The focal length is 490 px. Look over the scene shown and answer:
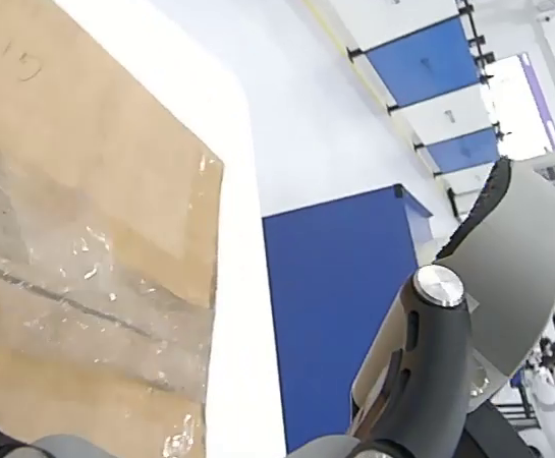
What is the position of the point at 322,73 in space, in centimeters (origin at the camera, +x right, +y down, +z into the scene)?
(26.6, -110.0, 360.9)

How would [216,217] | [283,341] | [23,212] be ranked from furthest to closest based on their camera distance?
[283,341]
[216,217]
[23,212]

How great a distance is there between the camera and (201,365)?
256mm

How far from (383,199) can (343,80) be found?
329.4 cm

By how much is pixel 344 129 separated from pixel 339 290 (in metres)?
2.837

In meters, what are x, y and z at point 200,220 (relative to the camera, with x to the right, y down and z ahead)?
(-0.049, -0.002, 0.278)

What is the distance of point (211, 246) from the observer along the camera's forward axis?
0.282m

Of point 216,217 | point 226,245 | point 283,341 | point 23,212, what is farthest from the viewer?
point 283,341

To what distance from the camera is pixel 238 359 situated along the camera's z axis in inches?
23.23

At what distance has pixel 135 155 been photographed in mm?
238

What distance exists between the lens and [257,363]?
0.626 meters

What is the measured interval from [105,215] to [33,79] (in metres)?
0.064

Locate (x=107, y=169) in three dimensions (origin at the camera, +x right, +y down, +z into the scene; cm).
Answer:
(-8.1, -2.4, 21.8)

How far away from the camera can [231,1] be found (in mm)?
2483

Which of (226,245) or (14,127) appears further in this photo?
(226,245)

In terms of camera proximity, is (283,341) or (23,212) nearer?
(23,212)

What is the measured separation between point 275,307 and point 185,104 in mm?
630

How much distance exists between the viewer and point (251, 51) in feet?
8.387

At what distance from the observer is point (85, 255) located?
0.199 m

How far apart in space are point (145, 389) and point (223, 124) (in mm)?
501

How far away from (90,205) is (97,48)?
7.8cm

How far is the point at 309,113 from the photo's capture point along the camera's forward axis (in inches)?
123.74

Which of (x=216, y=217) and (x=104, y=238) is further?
(x=216, y=217)
